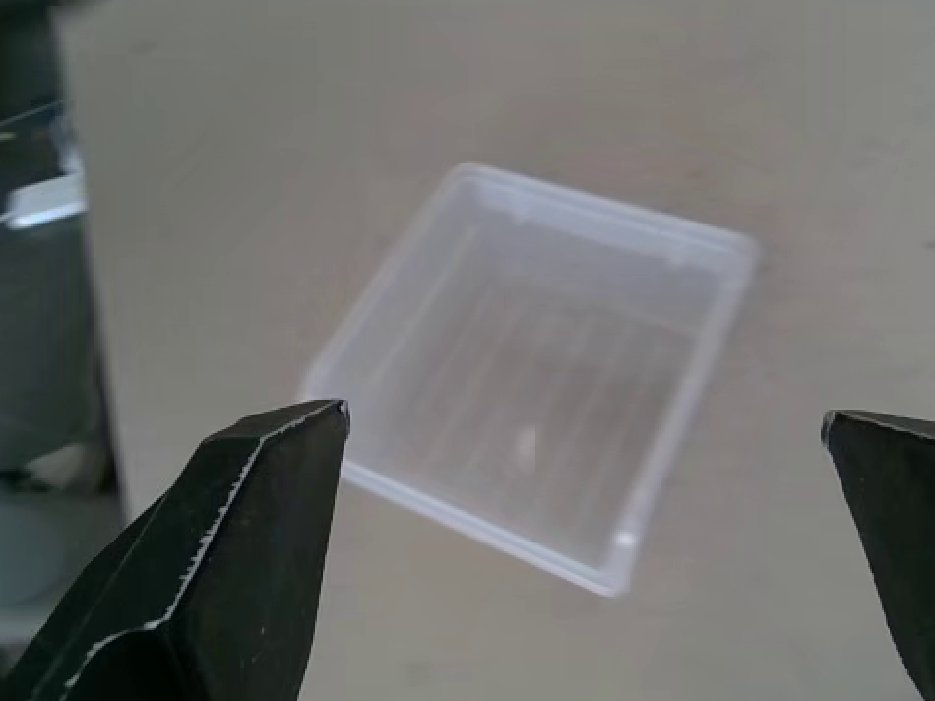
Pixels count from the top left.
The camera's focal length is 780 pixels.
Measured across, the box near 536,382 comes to 12.6 cm.
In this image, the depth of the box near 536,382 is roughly 26.4 cm.
